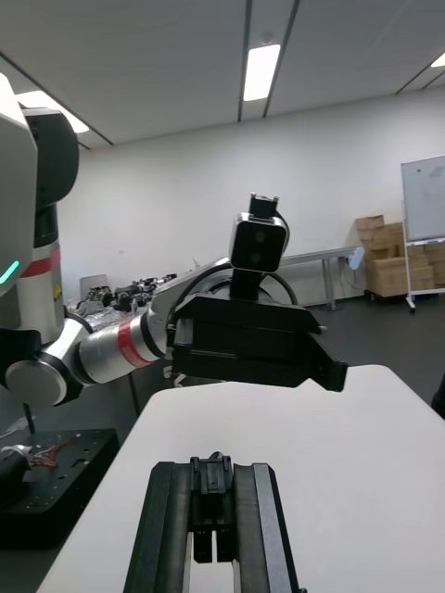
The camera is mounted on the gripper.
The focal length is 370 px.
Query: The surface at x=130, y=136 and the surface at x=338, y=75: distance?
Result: ~3088 mm.
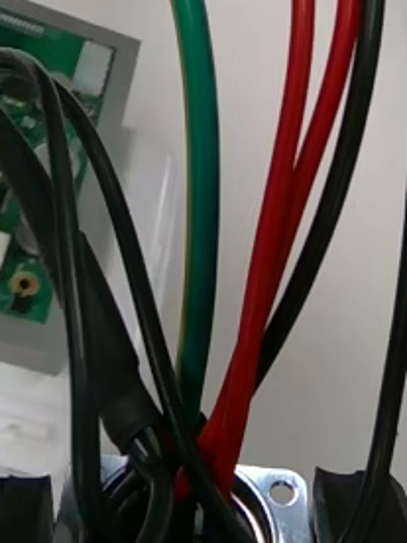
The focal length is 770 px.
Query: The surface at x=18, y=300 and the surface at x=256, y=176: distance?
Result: ~290 mm.
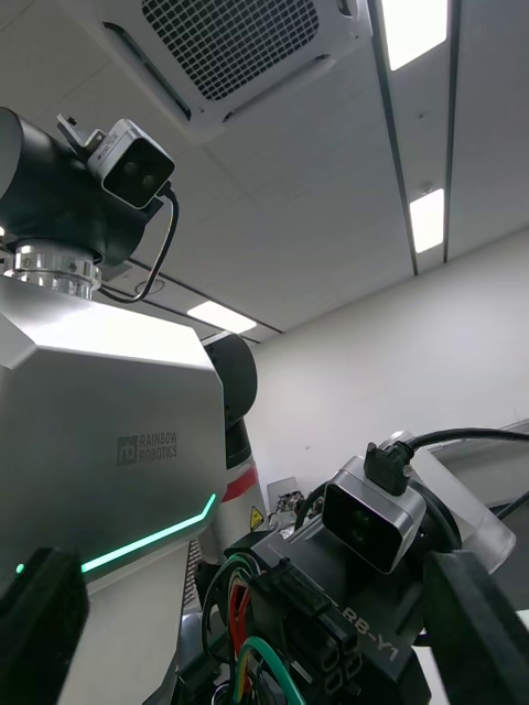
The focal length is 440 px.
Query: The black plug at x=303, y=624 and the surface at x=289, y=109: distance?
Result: ~2976 mm.
